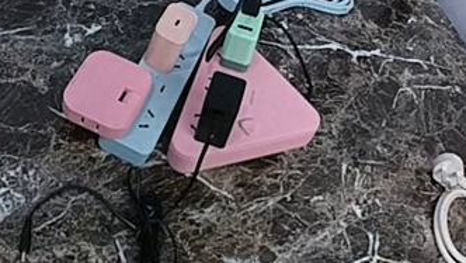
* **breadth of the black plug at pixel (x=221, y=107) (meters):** 0.025
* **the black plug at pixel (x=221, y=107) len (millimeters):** 54
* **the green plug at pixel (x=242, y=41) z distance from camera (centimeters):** 39.1
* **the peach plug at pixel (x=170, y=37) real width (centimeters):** 2.8
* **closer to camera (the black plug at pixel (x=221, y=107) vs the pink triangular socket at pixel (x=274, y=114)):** black plug
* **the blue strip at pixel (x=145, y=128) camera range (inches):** 14.9
